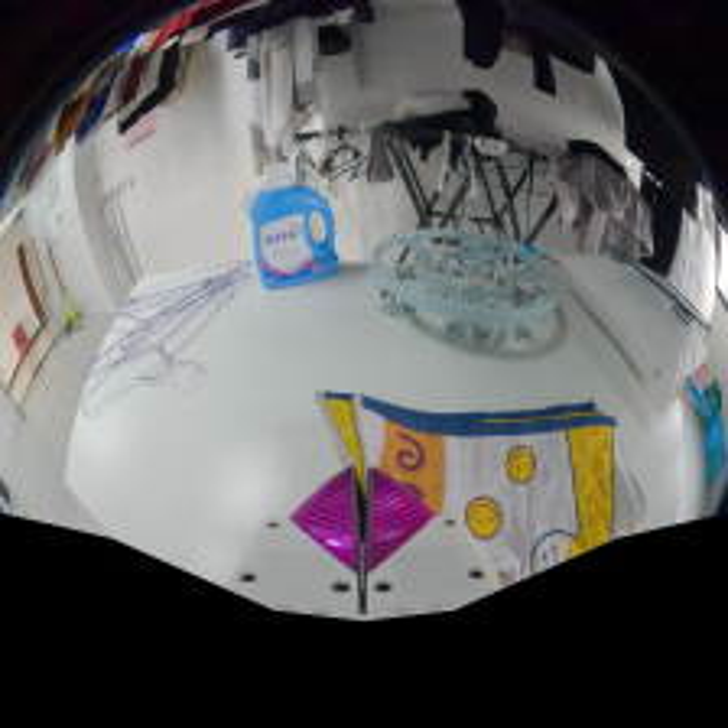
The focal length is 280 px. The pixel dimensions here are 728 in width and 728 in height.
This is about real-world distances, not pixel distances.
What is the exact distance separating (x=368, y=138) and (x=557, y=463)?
1.292 metres

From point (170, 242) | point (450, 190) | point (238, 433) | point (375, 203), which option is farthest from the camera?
point (170, 242)

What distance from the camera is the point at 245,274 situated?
56.4 centimetres

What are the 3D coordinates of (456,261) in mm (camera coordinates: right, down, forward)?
(165, -181, 468)

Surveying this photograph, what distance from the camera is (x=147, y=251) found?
1.752 metres

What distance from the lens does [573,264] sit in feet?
1.372

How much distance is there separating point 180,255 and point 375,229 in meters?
1.522

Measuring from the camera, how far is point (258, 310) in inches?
18.16

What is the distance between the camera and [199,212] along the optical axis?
4.975ft

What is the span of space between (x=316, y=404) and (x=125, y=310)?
2.005ft

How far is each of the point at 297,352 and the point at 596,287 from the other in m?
0.521

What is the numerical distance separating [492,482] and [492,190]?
59.86 inches

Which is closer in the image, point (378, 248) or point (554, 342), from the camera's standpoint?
point (554, 342)

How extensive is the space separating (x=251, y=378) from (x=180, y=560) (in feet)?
0.805

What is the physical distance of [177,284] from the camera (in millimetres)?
570

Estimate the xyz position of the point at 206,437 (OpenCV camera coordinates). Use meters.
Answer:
(-0.181, 0.085, 0.282)

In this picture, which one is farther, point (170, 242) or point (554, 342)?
point (170, 242)

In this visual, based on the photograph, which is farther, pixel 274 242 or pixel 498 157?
pixel 498 157

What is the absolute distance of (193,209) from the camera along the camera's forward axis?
1.498 m

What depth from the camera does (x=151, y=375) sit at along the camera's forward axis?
0.352m

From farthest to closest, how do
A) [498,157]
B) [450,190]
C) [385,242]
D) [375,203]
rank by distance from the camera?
[375,203], [450,190], [498,157], [385,242]

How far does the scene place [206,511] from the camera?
218 mm

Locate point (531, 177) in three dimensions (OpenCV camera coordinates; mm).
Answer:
(644, -716, 767)
